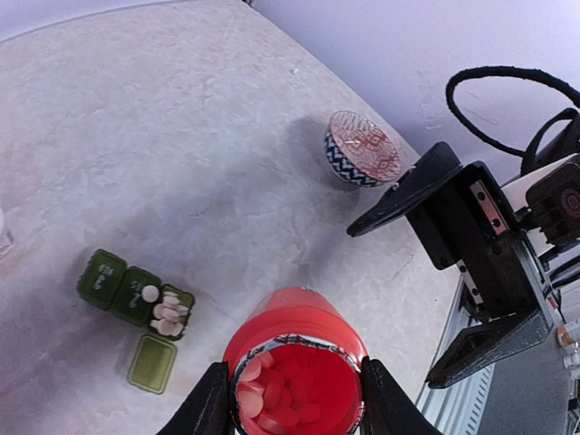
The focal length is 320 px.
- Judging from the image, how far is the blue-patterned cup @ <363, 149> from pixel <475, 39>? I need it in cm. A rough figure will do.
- Approximately 34 cm.
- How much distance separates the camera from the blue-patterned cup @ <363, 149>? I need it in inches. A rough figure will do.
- Approximately 18 in.
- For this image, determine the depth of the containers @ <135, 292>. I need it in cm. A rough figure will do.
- Approximately 21 cm.
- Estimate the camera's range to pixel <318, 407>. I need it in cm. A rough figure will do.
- Approximately 9 cm.
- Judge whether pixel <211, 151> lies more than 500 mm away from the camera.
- No.
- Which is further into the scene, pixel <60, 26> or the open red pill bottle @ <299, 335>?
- Pixel <60, 26>.
